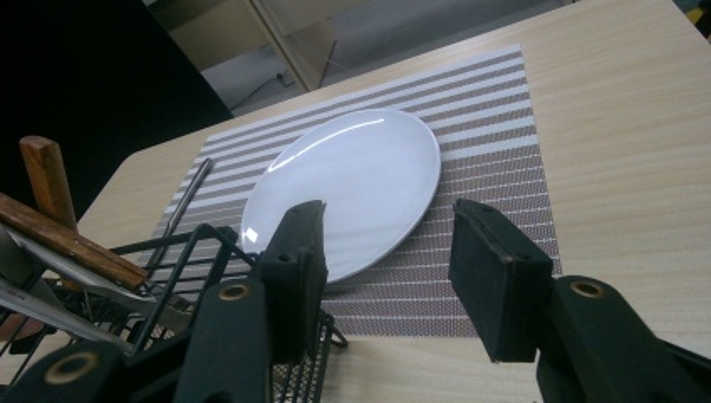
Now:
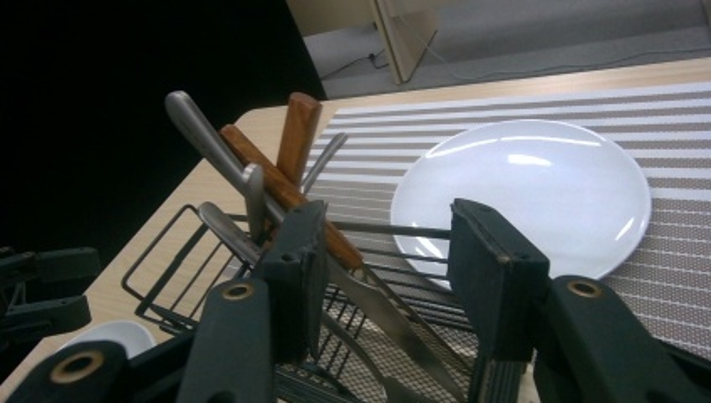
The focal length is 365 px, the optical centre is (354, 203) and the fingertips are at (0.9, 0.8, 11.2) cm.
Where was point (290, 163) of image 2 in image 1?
[48, 203]
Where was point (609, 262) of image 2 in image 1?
[406, 226]
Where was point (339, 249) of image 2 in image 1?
[118, 272]
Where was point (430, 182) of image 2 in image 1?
[276, 189]
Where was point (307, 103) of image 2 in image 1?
[35, 143]
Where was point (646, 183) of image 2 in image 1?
[438, 148]
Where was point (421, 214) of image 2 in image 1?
[266, 221]
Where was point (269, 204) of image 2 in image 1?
[30, 247]
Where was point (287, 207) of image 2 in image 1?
[52, 245]
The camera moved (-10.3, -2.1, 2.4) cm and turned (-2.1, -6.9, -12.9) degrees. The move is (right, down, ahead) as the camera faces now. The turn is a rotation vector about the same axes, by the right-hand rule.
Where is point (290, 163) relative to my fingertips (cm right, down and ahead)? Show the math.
In image 1: (48, 203)
Lens distortion: small
Without the rotation = (48, 203) rotated by (2.1, 6.9, 12.9) degrees = (123, 132)
Disparity in x = 123 - 290 = -167 px
Pixels from centre = 123 - 354 = -231 px
Depth = (focal length * move right - pixels from centre * move ahead) / disparity = (365 * (-10.3) - (-231) * 2.4) / (-167) = (-3759.5 - (-554.4)) / (-167) = -3205.1 / (-167) = 19.2 cm
Right of the camera = (x - centre x) * depth / focal length = (290 - 354) * 19.2 / 365 = -3.4 cm
Down from the camera = (y - centre y) * depth / focal length = (163 - 203) * 19.2 / 365 = -2.1 cm
Offset = (right, down, depth) - fingertips = (-3.4, -2.1, 19.2) - (0.9, 0.8, 11.2) = (-4.3, -2.9, 8.0) cm
Would closing now pinch that exact spot? no
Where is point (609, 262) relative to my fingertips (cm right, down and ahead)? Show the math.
In image 1: (406, 226)
Lens distortion: small
Without the rotation = (406, 226) rotated by (2.1, 6.9, 12.9) degrees = (446, 229)
Disparity in x = 446 - 609 = -163 px
Pixels from centre = 446 - 354 = 92 px
Depth = (focal length * move right - pixels from centre * move ahead) / disparity = (365 * (-10.3) - 92 * 2.4) / (-163) = (-3759.5 - 220.8) / (-163) = -3980.3 / (-163) = 24.4 cm
Right of the camera: about 17.2 cm
Down from the camera: about 4.0 cm
Offset = (right, down, depth) - fingertips = (17.2, 4.0, 24.4) - (0.9, 0.8, 11.2) = (16.3, 3.2, 13.2) cm
Would closing now pinch that exact spot? no
